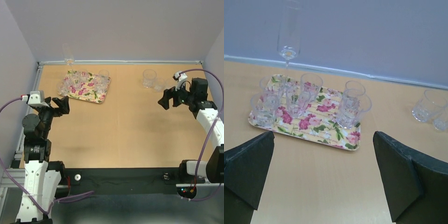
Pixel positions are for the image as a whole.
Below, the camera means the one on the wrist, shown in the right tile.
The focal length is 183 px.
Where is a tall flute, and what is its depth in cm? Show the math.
Position in the image: (290, 35)
Edges: (278, 43), (300, 44)
Span in pixels = √((300 − 278)² + (44 − 43)²) = 22 px
True span ≈ 5.5 cm
Depth = focal length × true span / span in pixels = 183 × 5.5 / 22 = 45.8 cm
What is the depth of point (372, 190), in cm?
43.0
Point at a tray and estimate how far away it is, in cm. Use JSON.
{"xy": [320, 132], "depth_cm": 49.3}
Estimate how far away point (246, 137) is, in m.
0.43
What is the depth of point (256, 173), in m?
0.12
